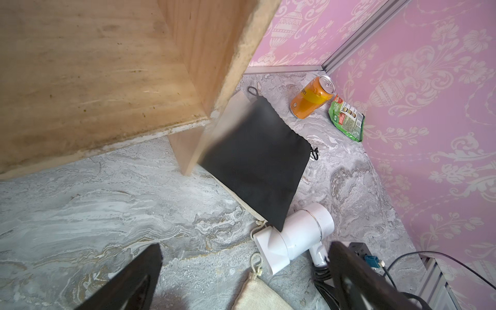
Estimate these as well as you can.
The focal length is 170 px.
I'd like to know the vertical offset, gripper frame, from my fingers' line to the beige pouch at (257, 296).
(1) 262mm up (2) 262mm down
2

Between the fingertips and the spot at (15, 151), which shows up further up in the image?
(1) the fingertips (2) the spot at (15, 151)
2

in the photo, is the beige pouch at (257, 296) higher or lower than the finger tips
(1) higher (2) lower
2

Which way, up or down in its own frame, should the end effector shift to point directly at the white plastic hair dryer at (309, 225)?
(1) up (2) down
2

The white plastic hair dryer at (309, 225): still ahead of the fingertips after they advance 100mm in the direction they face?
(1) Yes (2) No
1

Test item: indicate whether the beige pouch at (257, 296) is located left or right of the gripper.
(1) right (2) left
1

